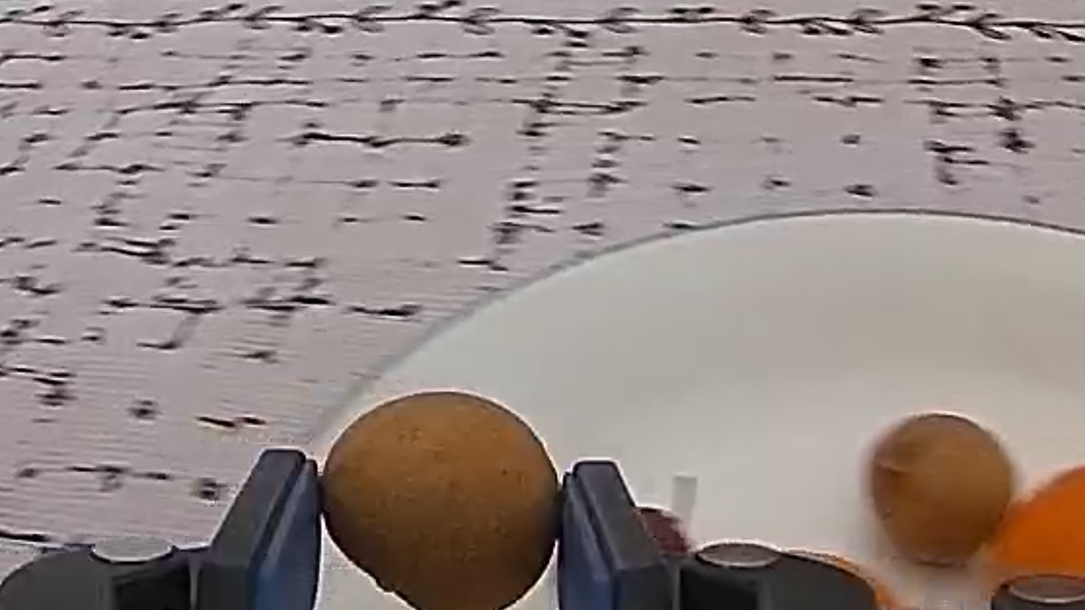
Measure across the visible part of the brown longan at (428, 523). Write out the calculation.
True size ≈ 2.1 cm
Endpoints: (387, 591), (499, 408)
Apparent size = √((499 - 387)² + (591 - 408)²) = 215 px
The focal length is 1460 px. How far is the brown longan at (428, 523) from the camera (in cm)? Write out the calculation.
Depth = focal length × true size / apparent size = 1460 × 2.1 / 215 = 14.3 cm
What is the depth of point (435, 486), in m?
0.132
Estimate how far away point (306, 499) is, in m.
0.122
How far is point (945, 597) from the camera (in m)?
0.233
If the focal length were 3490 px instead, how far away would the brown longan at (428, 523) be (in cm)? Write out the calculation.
Depth = focal length × true size / apparent size = 3490 × 2.1 / 215 = 34.1 cm
